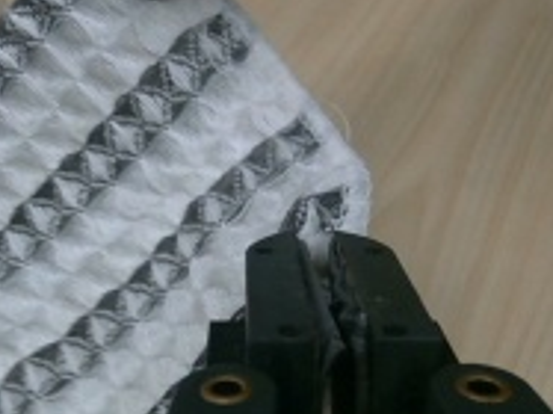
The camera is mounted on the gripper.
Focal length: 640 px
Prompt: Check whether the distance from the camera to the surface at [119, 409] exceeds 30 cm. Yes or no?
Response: No.

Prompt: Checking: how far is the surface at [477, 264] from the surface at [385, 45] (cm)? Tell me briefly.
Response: 10.5 cm or so.

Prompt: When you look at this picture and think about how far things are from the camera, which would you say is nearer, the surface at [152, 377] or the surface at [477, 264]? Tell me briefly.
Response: Going with the surface at [152, 377].

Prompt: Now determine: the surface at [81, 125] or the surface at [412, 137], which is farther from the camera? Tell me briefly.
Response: I'd go with the surface at [412, 137].

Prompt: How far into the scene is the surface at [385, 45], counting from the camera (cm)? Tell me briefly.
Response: Close to 25.6 cm.

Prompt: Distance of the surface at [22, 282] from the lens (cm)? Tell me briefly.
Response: About 17.7 cm.

